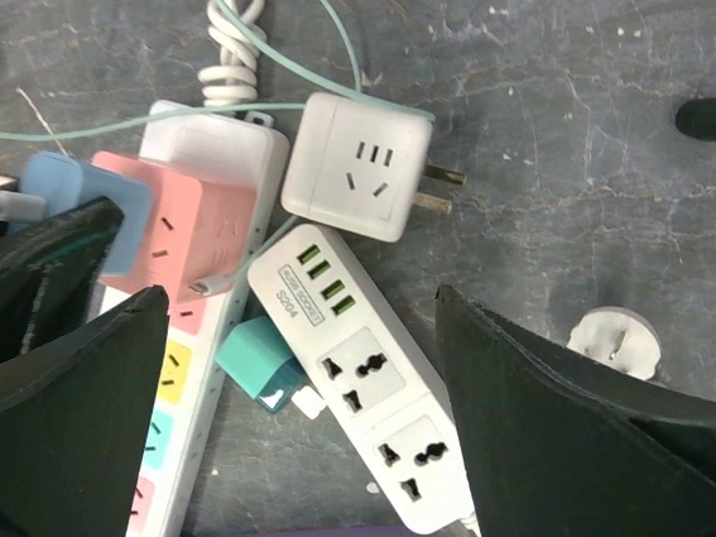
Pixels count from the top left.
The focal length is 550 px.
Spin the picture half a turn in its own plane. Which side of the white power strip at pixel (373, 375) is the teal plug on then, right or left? right
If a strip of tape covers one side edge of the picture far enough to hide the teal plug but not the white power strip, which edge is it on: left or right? left
